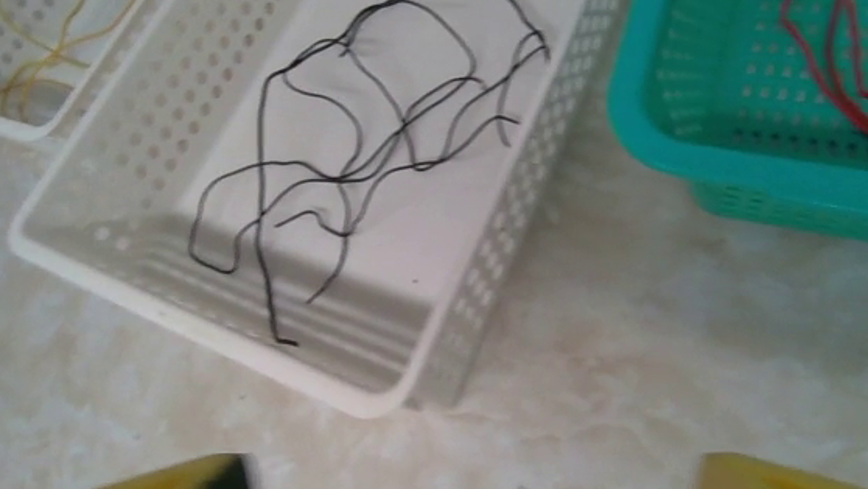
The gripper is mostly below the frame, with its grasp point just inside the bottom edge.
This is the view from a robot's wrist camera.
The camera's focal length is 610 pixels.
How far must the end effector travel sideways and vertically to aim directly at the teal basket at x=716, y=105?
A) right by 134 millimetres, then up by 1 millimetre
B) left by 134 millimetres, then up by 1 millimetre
A
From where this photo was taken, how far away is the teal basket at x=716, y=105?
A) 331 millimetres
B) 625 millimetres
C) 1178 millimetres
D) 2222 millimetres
A
